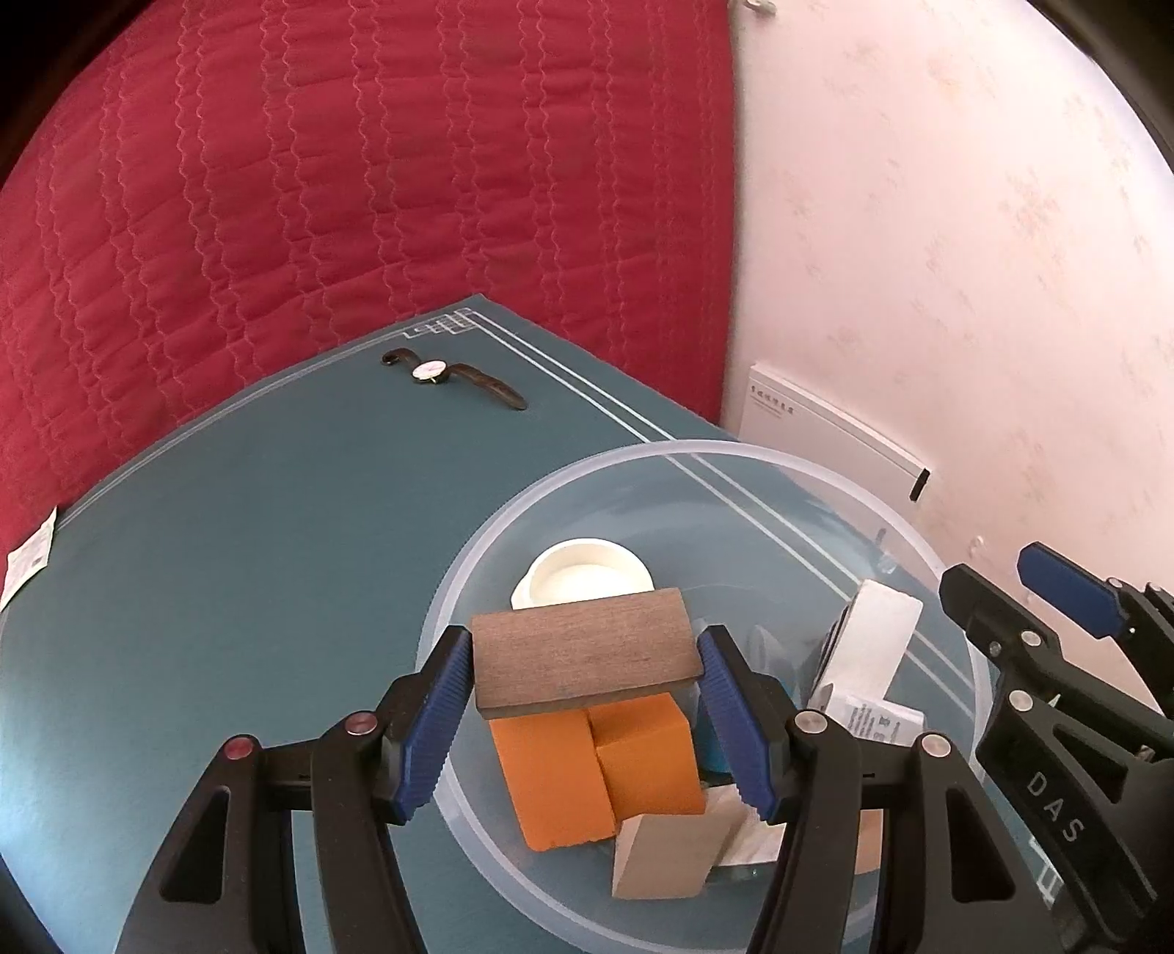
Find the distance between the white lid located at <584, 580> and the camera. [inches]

7.1

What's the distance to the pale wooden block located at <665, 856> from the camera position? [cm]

10.9

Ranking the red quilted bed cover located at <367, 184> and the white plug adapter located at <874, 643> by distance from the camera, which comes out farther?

red quilted bed cover

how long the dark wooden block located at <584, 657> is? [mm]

57

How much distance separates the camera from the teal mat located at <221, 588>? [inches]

8.0

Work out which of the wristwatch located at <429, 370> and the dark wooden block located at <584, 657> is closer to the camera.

dark wooden block

